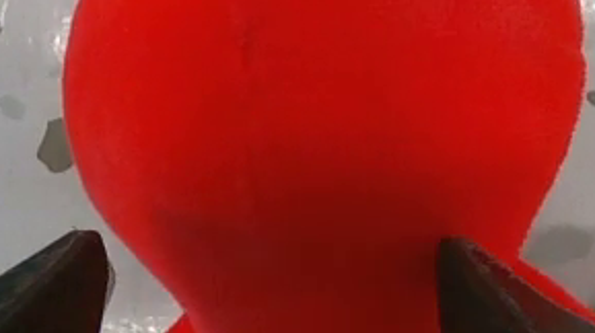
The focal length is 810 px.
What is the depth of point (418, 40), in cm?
14.7
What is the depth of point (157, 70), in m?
0.154
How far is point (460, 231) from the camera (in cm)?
15.3
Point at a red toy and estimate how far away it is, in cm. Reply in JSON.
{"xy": [326, 70], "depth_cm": 14.5}
